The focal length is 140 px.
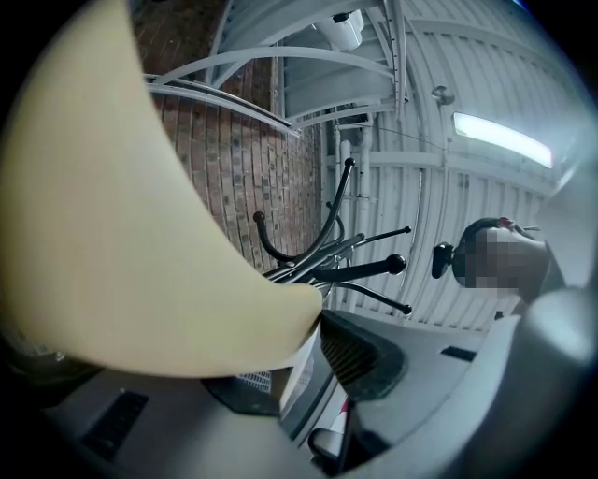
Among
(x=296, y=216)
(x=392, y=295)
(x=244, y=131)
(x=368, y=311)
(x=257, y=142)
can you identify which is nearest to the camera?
(x=244, y=131)

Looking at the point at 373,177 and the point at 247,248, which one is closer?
the point at 247,248

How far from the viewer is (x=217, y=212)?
1.784ft

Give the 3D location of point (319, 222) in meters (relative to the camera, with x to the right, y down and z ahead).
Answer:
(0.193, -0.185, 1.389)

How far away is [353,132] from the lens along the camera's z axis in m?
1.134

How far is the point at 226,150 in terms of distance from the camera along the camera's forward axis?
20.24 inches

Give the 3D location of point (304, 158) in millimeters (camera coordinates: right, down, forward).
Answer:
(35, -645, 1014)

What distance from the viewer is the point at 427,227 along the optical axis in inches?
45.90

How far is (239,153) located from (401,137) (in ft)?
5.106

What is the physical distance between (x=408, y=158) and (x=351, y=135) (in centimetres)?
58.4

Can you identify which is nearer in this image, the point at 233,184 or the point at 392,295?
the point at 233,184

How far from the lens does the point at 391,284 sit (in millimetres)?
1535

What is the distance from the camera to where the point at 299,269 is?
191 mm

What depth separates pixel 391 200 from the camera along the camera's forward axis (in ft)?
4.340

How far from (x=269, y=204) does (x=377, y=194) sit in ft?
3.962

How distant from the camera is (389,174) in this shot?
1.253m

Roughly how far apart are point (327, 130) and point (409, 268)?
1.753 m
